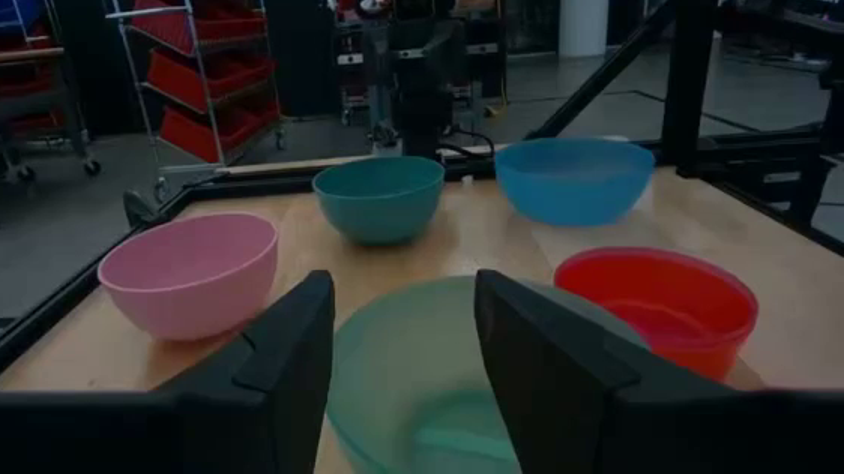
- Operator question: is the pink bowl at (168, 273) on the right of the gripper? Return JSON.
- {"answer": false}
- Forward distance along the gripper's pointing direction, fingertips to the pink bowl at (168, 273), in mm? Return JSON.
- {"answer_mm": 321}
